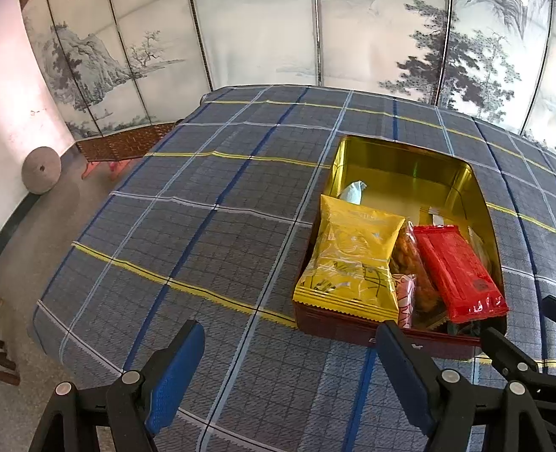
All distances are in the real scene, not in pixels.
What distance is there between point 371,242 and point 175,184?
297 mm

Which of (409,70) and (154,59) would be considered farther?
(154,59)

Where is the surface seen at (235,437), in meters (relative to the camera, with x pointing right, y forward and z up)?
(-0.034, 0.146, -0.156)

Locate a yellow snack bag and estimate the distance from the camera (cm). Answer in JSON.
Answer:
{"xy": [351, 262], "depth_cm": 16.7}

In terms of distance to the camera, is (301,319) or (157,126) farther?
(157,126)

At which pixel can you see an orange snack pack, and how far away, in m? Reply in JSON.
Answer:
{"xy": [410, 258], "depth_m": 0.191}

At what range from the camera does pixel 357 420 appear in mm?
147

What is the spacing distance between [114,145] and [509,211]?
6.728ft

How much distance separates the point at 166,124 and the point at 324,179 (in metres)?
1.344

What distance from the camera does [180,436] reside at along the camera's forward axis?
14.6cm

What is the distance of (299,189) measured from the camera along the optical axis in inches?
12.67

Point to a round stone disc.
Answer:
(41, 170)

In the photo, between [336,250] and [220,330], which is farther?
[220,330]

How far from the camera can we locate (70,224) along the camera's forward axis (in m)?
1.418

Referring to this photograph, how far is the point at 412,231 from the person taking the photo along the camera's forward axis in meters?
0.204

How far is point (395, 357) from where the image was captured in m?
0.080

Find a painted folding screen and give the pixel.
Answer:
(334,29)

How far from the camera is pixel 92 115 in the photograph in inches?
53.06

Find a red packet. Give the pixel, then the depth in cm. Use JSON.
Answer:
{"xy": [457, 271], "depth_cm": 16.7}

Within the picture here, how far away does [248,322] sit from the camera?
21.4 centimetres

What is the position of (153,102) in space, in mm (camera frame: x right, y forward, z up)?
(-693, 1226, 705)

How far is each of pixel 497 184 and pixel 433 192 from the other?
0.150 m
